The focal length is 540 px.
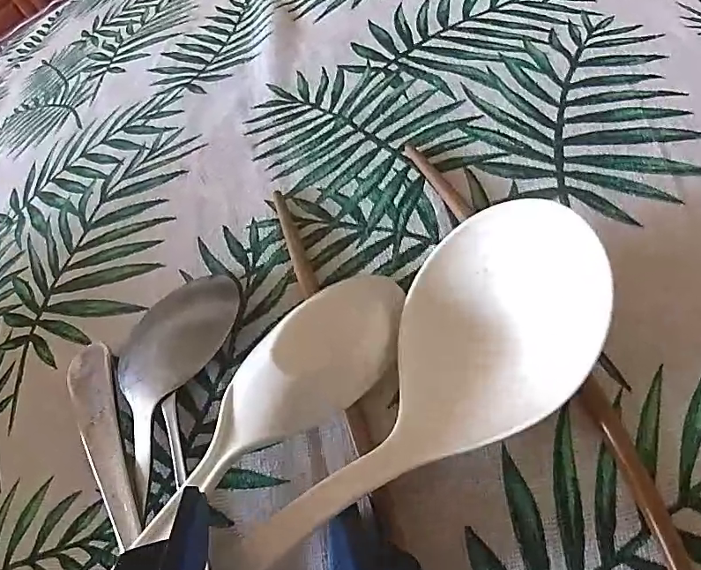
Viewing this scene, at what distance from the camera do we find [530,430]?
0.123m

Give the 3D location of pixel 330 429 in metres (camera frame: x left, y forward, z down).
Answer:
(0.005, 0.137, 0.037)

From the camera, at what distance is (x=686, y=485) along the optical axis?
0.105 metres

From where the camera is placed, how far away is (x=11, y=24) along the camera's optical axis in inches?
39.79

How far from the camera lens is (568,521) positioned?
10.9 cm

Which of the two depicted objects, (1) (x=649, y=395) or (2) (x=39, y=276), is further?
(2) (x=39, y=276)

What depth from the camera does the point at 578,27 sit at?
0.673 feet

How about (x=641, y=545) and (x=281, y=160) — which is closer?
(x=641, y=545)

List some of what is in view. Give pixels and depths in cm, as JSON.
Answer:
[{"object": "metal spoon", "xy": [182, 326], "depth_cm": 16.8}, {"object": "small white spoon", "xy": [324, 342], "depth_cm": 13.4}]

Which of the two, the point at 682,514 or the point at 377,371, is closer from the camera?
the point at 682,514

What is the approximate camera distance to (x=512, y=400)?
112 mm

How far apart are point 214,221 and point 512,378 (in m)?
0.125

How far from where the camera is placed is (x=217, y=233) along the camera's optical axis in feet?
0.627

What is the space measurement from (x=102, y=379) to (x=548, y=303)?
0.451ft

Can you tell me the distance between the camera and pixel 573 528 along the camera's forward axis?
10.8cm

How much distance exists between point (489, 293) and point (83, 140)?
0.244m

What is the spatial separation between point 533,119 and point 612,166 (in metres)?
0.034

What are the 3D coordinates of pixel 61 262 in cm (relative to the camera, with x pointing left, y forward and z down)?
(12.5, 21.4, -1.3)
